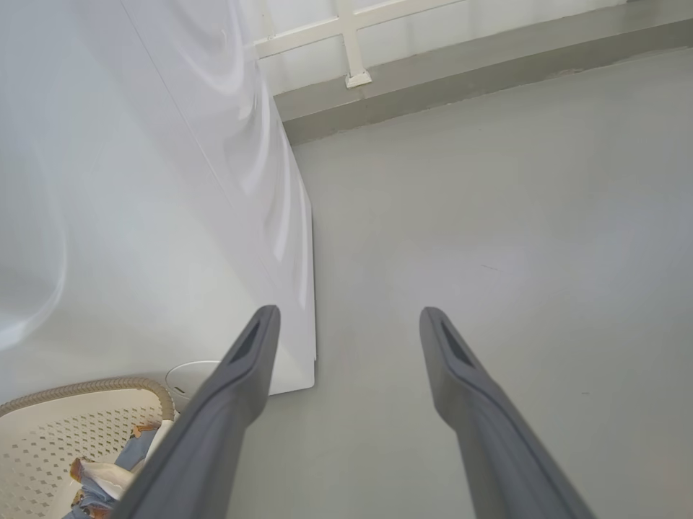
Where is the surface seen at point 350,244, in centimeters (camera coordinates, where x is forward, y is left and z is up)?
(60.0, -0.7, 2.6)

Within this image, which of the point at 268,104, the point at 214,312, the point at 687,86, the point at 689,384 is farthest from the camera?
the point at 687,86

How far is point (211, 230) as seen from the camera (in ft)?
0.794

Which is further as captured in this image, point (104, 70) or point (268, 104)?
point (268, 104)

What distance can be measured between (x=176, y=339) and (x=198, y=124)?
19.5 centimetres

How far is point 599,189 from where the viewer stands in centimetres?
54.7

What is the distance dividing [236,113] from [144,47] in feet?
0.491

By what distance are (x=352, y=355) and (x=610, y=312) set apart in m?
0.312

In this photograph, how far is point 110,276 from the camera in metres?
0.262

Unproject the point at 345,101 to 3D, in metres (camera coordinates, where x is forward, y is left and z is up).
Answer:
(0.835, 0.002, 0.377)

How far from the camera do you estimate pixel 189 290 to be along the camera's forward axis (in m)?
0.279

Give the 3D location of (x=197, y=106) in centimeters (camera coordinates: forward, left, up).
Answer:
(25.1, 10.8, 11.2)

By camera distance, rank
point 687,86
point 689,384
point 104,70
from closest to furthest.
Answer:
point 104,70 → point 689,384 → point 687,86

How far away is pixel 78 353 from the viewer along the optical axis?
0.327 metres

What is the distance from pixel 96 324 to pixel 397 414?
12.32 inches

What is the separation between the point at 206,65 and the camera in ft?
0.934

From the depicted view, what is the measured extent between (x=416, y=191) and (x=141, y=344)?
501 mm

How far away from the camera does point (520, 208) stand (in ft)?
1.836

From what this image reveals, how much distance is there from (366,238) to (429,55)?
1.954 feet

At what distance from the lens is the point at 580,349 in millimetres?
394

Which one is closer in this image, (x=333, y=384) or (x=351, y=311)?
(x=333, y=384)

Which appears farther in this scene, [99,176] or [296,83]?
[296,83]

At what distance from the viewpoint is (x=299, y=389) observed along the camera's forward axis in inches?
16.46
